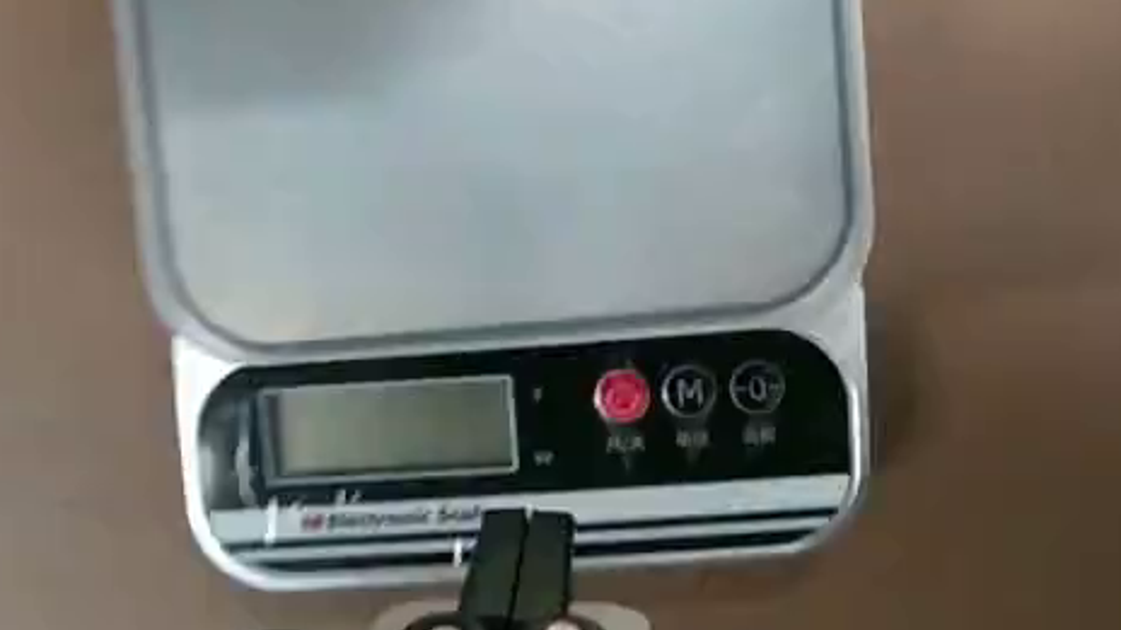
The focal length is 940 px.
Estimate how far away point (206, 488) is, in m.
0.202
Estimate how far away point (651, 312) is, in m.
0.183
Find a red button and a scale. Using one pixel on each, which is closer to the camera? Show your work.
Red button: pixel (622, 399), depth: about 20.0 cm
Scale: pixel (494, 49), depth: about 17.8 cm
Depths: 17.8 < 20.0
Answer: scale
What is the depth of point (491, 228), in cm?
18.1
